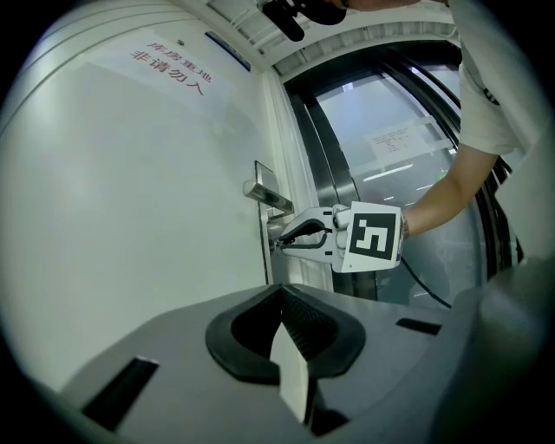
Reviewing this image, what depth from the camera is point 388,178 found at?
1.742ft

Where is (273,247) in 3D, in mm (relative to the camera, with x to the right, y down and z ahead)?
(-9, 55, 263)

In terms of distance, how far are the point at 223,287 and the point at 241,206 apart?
13.6 cm

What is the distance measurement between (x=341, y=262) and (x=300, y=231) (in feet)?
0.298

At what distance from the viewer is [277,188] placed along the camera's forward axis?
1.118ft

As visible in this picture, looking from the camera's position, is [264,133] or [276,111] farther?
[276,111]

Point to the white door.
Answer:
(130, 217)

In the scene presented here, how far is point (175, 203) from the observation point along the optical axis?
13.6 centimetres

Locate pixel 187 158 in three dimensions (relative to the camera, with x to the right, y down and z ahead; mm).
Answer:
(-131, -91, 158)

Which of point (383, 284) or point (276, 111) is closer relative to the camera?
point (276, 111)

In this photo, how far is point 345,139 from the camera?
0.671 m

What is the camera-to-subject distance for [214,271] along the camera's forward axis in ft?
0.522

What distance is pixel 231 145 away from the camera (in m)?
0.238

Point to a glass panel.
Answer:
[390, 155]

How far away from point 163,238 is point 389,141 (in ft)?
3.138

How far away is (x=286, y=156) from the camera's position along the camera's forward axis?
0.379 m

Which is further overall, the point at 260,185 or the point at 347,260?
the point at 260,185

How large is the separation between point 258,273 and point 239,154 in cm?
24.1

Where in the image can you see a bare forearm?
(442, 195)

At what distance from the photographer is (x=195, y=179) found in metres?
0.164
